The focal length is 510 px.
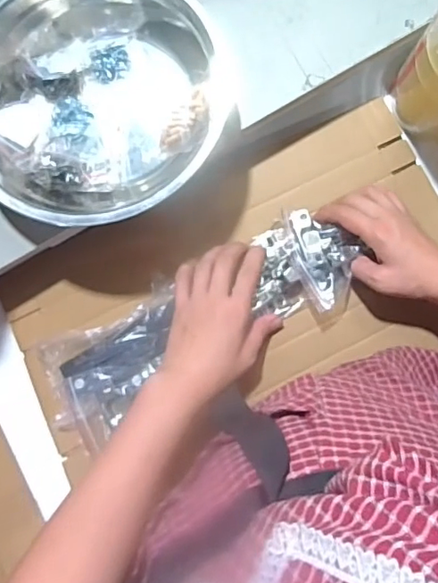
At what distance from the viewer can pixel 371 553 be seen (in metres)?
0.261

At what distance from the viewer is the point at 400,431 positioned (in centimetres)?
42.6

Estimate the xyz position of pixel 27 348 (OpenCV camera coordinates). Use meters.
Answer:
(-0.204, 0.052, 0.619)

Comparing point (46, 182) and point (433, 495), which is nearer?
point (433, 495)

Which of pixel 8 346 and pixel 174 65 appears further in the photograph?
pixel 8 346

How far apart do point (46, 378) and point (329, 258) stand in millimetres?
328

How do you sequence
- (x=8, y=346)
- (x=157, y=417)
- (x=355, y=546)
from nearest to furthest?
(x=355, y=546) → (x=157, y=417) → (x=8, y=346)

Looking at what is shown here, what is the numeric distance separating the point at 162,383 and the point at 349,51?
0.379 meters

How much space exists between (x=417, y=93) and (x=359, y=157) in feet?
0.339

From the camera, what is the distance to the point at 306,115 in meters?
0.580

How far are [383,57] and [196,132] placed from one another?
281mm

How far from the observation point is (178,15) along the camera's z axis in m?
0.461

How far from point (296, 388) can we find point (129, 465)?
0.473 feet

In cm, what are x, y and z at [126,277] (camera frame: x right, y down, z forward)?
(-10.1, -2.3, 60.2)

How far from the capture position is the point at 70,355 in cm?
59.0

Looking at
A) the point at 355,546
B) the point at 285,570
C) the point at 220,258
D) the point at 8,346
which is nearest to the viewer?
the point at 355,546

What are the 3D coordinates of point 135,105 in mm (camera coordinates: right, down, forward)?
(-87, -193, 512)

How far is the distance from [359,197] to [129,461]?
31.6 cm

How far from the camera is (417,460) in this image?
0.981ft

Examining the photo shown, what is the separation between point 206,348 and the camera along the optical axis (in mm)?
513

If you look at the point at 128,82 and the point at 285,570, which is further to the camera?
the point at 128,82

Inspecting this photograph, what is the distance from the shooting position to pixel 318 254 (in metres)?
0.558

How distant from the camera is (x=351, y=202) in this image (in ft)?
1.711
